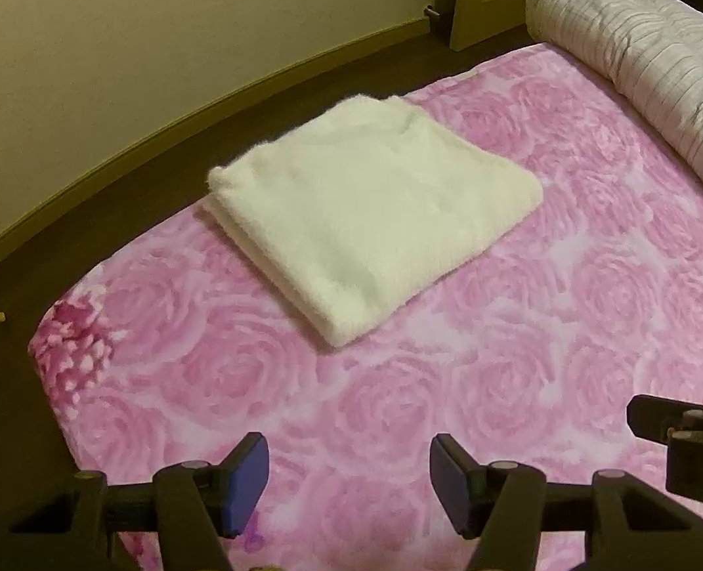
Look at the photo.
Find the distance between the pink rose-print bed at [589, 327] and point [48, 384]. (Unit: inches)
24.2 inches.

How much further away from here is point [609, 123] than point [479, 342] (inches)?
7.8 inches.

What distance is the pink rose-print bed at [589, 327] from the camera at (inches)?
19.3 inches.

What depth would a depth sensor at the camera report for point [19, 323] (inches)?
41.0 inches.

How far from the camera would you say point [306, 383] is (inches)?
17.2 inches.

